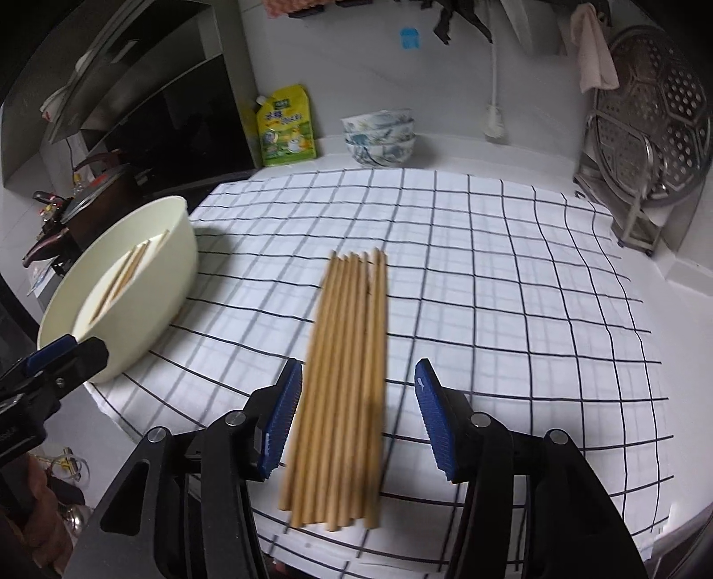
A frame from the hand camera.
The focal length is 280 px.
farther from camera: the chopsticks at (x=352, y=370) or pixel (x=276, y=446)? The chopsticks at (x=352, y=370)
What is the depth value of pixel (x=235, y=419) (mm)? 74 mm
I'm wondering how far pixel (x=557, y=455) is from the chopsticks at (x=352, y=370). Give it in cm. 15 cm
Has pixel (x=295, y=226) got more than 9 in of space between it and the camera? Yes
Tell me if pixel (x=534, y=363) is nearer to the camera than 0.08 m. No
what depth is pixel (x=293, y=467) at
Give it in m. 0.15 m
